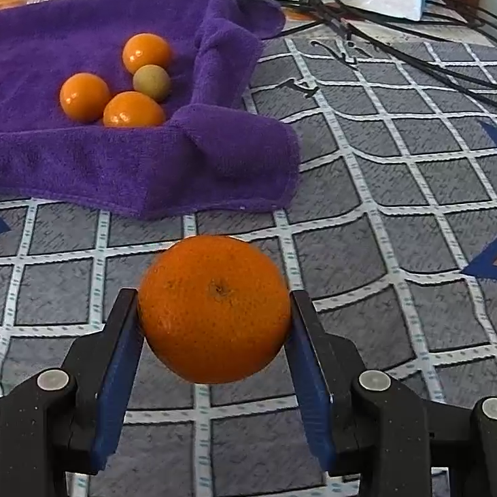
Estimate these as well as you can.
Operator: If you ran a tape measure from the lens to each object, which of the orange @ (214, 313) or the small yellow fruit @ (150, 79) would give the smaller reading? Answer in JSON.
Robot: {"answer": "the orange"}
Operator: If the gripper always grabs whichever remaining object is closest to the camera, would it grab the orange @ (214, 313) earlier than the small yellow fruit @ (150, 79)? Answer in JSON.
Robot: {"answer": "yes"}
Operator: If you were moving the small yellow fruit @ (150, 79) instead, would you move it right or left, as the camera sees it, to put it dead centre? Answer in JSON.
Robot: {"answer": "right"}
